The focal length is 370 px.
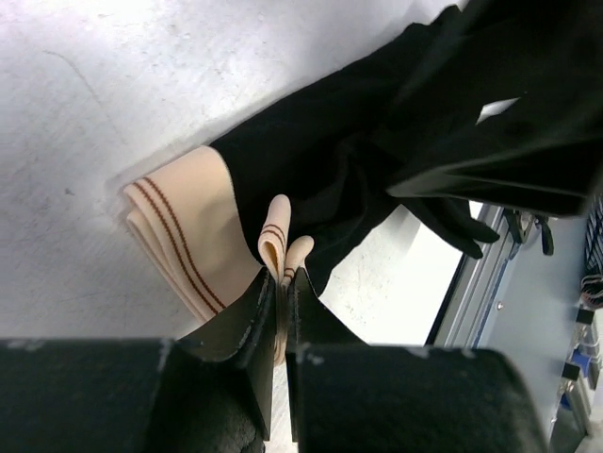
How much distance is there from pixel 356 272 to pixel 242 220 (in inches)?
3.90

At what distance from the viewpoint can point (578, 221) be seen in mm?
653

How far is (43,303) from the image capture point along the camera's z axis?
0.12m

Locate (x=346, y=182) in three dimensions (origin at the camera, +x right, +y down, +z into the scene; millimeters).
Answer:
(23, -24, 185)

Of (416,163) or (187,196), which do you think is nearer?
(187,196)

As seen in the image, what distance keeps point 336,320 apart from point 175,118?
10.1 cm

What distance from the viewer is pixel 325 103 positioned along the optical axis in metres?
0.18

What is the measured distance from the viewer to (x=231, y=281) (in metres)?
0.16

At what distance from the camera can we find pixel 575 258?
2.163 feet

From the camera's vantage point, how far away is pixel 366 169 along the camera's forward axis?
198mm

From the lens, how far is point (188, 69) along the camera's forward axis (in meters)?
0.14

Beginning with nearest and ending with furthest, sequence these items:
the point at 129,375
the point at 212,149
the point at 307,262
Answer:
the point at 129,375 → the point at 212,149 → the point at 307,262

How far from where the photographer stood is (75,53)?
11.8 cm

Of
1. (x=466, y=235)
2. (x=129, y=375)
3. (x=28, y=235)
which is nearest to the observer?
(x=129, y=375)

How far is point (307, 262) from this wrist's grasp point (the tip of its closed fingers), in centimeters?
2.2

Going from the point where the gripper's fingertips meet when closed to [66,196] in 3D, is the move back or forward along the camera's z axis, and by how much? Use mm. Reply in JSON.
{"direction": "back", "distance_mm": 29}

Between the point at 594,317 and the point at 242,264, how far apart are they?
85.1 cm

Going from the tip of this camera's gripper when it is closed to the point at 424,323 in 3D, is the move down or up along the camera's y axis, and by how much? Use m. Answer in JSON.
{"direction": "down", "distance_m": 0.058}

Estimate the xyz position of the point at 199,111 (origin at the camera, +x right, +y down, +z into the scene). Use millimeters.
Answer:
(-40, -48, 149)

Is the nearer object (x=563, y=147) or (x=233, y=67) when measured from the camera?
(x=563, y=147)

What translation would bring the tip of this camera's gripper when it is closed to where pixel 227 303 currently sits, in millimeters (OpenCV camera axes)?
(-25, 13, 5)

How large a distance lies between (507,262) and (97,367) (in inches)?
18.02

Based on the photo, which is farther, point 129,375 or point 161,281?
point 161,281

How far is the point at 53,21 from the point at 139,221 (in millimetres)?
67

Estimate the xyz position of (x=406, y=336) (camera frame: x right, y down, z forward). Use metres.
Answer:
(0.082, 0.081, 0.283)

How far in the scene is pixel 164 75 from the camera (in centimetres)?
13.8

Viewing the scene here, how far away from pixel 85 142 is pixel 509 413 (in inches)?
5.35
